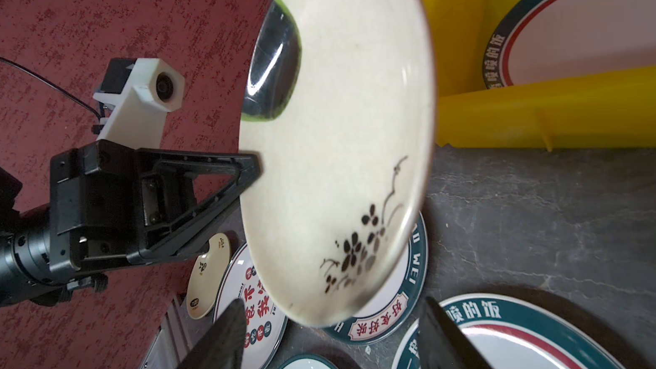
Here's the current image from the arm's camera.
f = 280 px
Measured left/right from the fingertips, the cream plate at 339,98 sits 4 millimetres right.
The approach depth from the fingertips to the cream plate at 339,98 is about 59 millimetres.
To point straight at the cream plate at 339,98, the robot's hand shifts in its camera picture up.
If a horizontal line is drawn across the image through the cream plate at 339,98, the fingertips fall below it.
